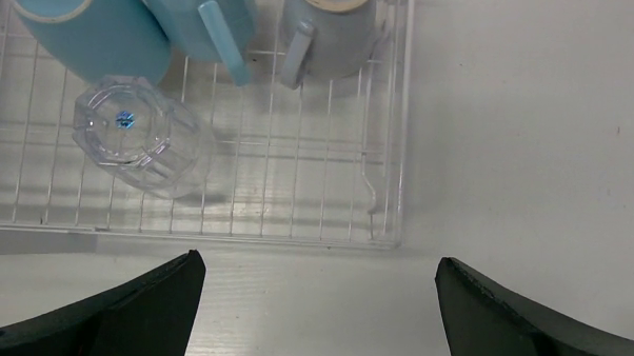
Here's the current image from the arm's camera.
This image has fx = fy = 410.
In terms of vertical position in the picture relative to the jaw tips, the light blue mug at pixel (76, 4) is further up.
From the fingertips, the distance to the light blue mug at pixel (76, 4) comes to 248 mm.
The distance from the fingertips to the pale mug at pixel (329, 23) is 217 mm.
